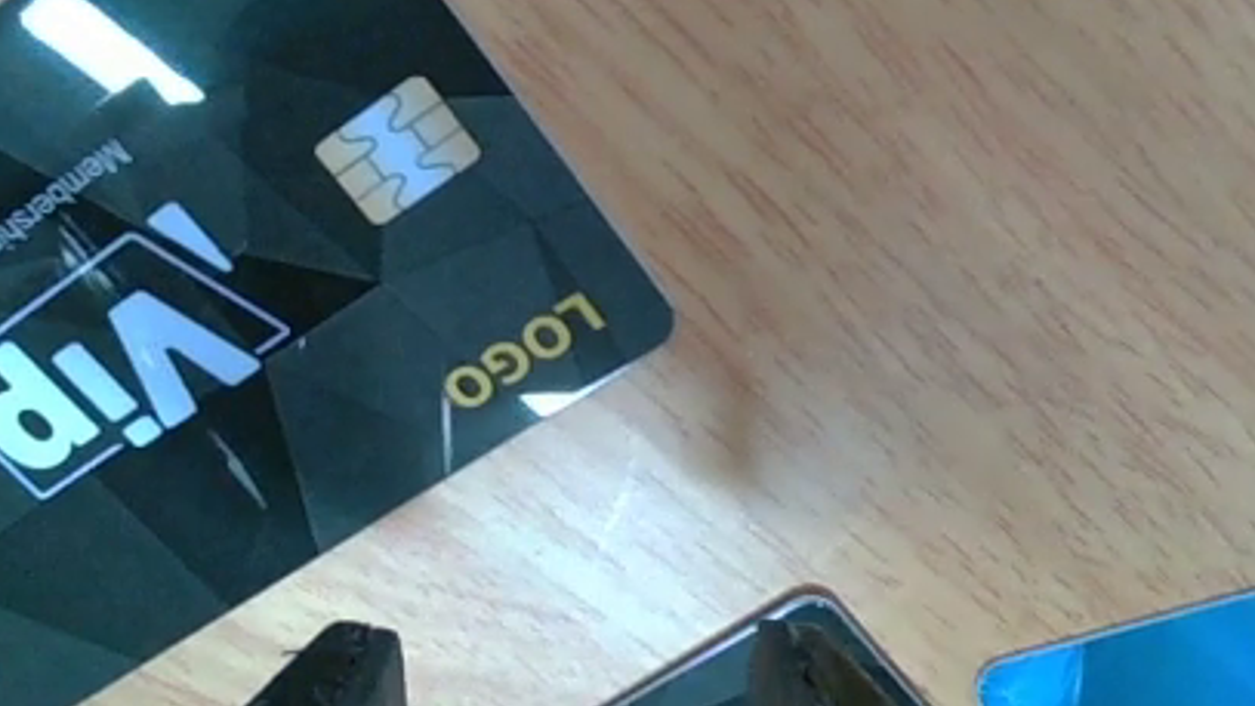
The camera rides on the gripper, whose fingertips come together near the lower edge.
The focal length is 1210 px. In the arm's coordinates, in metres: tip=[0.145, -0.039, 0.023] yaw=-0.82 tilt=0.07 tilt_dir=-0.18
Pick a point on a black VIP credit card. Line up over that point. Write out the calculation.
Black VIP credit card: pixel (217, 251)
Going straight down, the gripper lands at: (565, 546)
Offset right in the image ≈ -0.029 m
Offset up in the image ≈ 0.031 m
Image right, in the arm's axes = (cos(yaw), sin(yaw)) = (cos(-0.82), sin(-0.82)) = (0.682, -0.731)
Image up, in the arm's axes = (-sin(yaw), cos(yaw)) = (0.731, 0.682)
Move = offset right * image right + offset up * image up = -0.029 * (0.682, -0.731) + 0.031 * (0.731, 0.682) = (0.003, 0.042) m
New position = tip + move = (0.145, -0.039) + (0.003, 0.042) = (0.148, 0.003) m
Distance to move = sqrt(0.003^2 + 0.042^2) = 0.042 m
Lined up before the move (within 0.02 m)? 0.042 >= 0.02, so no
